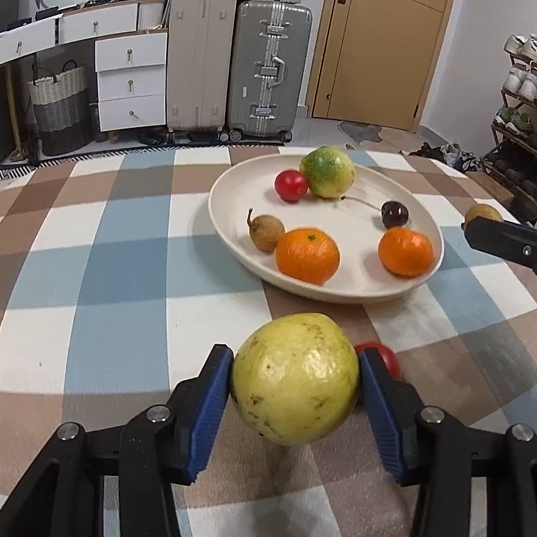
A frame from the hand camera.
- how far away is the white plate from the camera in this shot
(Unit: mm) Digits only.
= 302
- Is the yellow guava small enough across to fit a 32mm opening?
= no
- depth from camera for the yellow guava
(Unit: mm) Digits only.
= 96
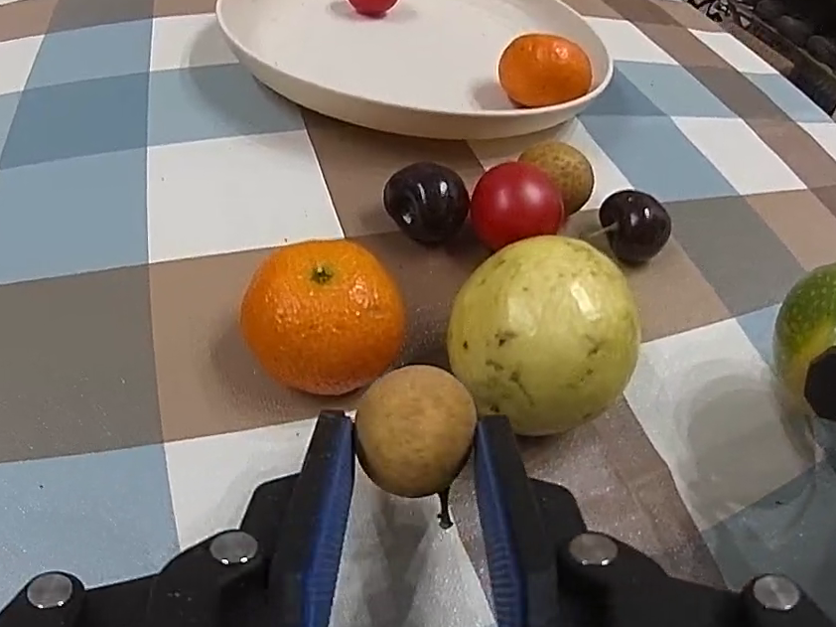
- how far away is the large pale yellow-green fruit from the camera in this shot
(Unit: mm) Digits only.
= 153
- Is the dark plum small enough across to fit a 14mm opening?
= no
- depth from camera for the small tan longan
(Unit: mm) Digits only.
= 120
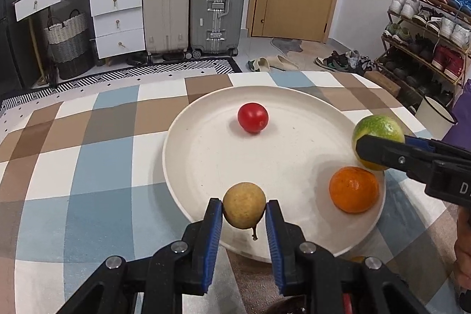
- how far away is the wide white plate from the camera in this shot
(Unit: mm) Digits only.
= 224
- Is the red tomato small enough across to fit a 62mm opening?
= yes
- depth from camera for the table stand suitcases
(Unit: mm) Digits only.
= 1307
